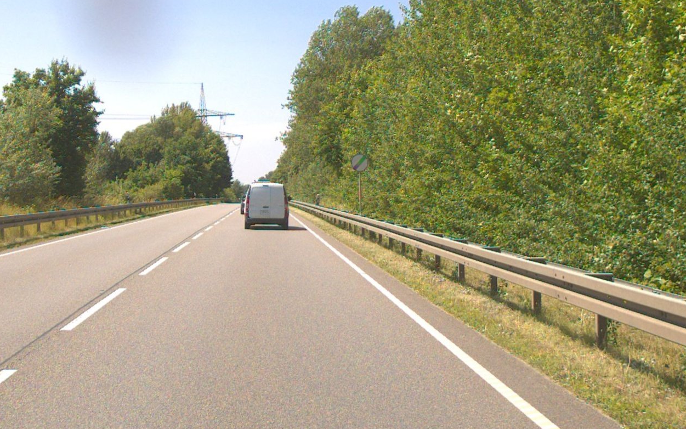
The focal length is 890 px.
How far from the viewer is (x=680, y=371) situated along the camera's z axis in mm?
7150

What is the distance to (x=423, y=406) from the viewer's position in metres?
6.40

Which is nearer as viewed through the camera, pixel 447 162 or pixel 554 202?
pixel 554 202

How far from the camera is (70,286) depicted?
1351 cm

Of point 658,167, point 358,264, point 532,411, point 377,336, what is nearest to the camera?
point 532,411

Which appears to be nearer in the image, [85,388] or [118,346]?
[85,388]

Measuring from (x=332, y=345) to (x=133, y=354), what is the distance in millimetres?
1945

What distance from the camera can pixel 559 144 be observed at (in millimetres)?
15887

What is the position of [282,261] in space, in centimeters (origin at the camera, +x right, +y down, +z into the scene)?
(-130, 95, 1882)

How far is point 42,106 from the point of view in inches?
1661

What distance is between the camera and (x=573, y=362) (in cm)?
783

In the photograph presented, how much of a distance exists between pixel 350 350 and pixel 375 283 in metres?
6.10

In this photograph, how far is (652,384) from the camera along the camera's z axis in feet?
23.2

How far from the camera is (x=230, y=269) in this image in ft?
55.9

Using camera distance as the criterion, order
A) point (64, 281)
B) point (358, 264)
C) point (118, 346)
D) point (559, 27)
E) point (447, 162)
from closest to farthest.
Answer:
point (118, 346) < point (64, 281) < point (559, 27) < point (358, 264) < point (447, 162)

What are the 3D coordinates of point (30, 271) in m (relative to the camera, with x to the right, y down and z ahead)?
(-5.66, 0.99, 15.74)

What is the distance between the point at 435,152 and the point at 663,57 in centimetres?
935

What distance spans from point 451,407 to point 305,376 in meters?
1.36

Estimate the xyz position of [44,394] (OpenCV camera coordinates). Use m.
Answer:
(-2.19, 1.26, 6.41)

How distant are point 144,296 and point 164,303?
92cm

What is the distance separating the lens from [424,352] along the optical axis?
8.53m

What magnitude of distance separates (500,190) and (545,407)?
12.0m
